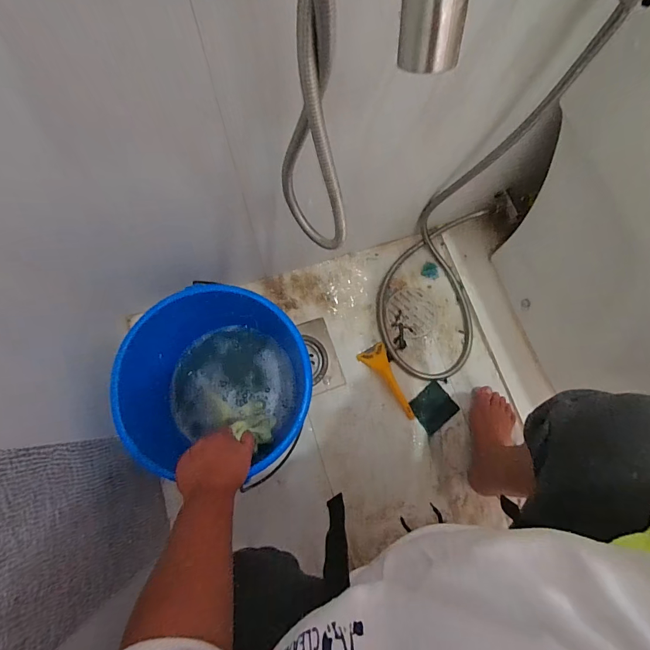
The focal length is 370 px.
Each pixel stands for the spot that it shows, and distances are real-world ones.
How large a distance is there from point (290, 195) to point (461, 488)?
24.28 inches

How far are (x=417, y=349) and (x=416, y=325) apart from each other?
53 mm

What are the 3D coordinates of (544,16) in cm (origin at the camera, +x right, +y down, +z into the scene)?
(22.7, -31.8, 38.0)

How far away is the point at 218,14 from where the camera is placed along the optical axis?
281mm

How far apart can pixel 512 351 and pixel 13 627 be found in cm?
82.5

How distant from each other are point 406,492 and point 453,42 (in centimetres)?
71.9

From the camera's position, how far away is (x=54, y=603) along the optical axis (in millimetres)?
369

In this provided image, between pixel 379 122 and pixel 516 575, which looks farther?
pixel 379 122

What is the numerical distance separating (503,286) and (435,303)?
0.493ft

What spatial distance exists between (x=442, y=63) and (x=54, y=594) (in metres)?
0.541

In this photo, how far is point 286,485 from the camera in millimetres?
690

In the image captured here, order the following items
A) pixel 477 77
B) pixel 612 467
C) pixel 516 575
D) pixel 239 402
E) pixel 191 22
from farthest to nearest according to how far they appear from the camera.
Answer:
pixel 239 402 → pixel 477 77 → pixel 612 467 → pixel 191 22 → pixel 516 575

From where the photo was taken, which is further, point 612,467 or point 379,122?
point 379,122

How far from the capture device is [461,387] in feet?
2.482

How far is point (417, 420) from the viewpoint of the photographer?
0.742 m

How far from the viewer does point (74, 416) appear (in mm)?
616

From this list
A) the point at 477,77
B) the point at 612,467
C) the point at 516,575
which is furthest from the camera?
the point at 477,77

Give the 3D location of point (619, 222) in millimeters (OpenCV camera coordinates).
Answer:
(399, -138, 500)

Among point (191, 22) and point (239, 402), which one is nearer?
point (191, 22)

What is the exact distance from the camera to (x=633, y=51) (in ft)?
1.389

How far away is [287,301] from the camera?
30.83 inches

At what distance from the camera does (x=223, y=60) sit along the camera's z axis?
12.28 inches

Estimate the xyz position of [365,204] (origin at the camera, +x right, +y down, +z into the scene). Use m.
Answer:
(0.083, -0.247, 0.756)
